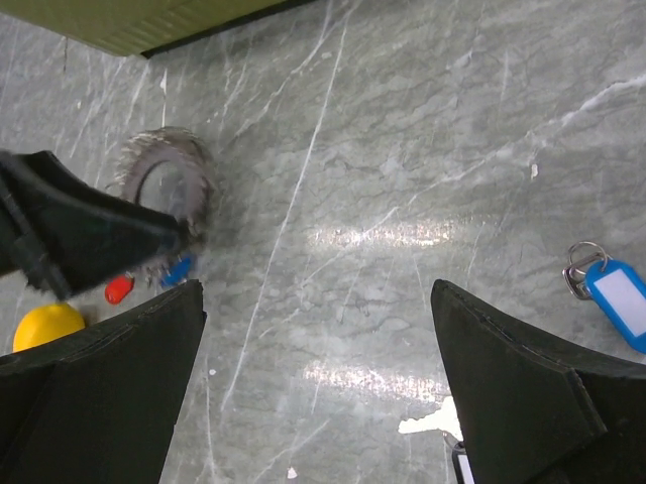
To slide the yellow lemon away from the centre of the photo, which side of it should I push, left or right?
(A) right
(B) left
(A)
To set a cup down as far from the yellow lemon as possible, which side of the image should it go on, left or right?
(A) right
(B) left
(A)
